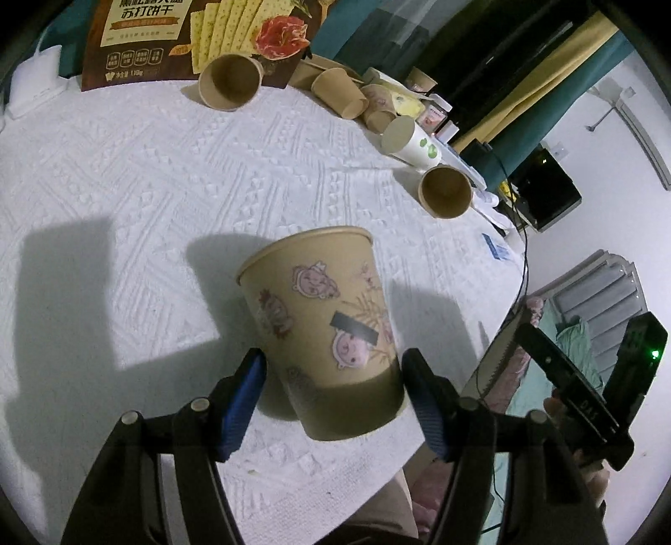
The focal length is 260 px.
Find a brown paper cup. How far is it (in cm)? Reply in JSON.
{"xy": [313, 290], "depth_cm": 9.4}
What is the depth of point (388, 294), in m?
0.21
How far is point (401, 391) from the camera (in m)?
0.10
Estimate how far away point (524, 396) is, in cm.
77.9
